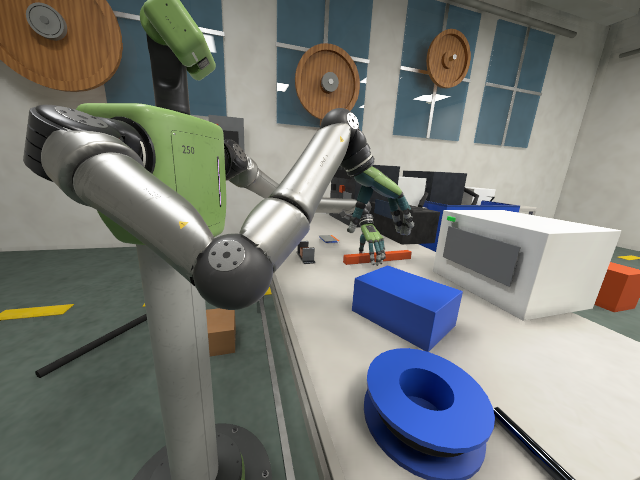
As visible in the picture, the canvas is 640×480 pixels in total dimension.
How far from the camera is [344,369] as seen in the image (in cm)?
50.4

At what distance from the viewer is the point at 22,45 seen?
2.706m

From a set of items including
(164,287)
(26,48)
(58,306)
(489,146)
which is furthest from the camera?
(489,146)

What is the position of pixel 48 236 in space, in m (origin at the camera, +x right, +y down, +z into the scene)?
(-3.620, -0.047, 3.416)

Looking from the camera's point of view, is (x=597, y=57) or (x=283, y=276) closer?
(x=283, y=276)

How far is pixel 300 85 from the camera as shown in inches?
139.08

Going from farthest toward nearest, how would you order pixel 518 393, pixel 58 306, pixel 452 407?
pixel 58 306 → pixel 518 393 → pixel 452 407

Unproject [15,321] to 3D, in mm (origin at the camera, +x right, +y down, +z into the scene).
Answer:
(-2315, 620, 1947)

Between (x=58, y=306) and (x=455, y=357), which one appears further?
(x=58, y=306)

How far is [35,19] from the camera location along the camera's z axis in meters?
2.595

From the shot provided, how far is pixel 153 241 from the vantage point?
0.313 metres

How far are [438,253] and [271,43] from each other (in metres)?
3.953

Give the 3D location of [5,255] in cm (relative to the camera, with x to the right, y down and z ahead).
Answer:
(-392.1, 19.3, 319.4)

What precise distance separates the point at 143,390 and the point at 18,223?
11.809 feet

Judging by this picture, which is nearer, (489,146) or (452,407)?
(452,407)

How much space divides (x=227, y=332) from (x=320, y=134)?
1595mm

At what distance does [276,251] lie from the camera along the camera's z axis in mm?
320

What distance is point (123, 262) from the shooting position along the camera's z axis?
315.9 cm

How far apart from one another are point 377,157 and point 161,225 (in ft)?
14.980

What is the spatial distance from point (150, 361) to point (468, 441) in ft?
6.194

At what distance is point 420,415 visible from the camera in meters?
0.350

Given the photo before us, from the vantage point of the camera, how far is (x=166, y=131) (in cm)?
51.1

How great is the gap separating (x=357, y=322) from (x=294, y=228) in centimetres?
41.9
